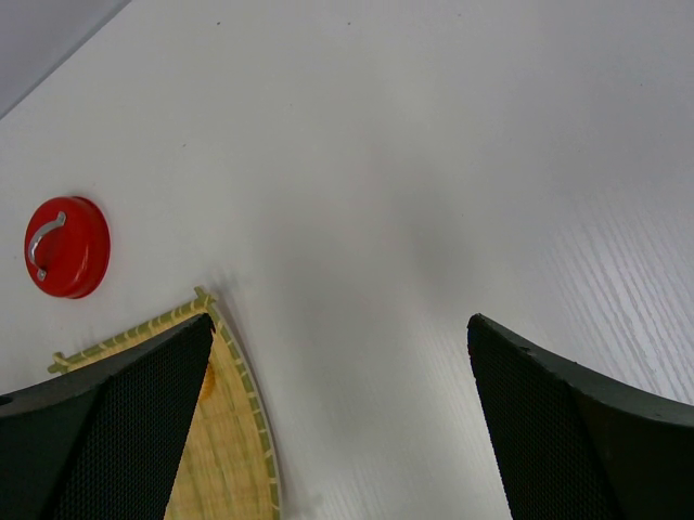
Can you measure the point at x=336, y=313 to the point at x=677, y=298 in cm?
22.4 centimeters
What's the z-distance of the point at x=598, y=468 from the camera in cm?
7.3 centimeters
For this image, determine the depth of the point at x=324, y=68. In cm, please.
34.5 centimeters
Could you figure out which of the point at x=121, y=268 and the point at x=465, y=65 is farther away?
the point at x=121, y=268
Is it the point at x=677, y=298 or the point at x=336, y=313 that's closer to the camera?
the point at x=677, y=298
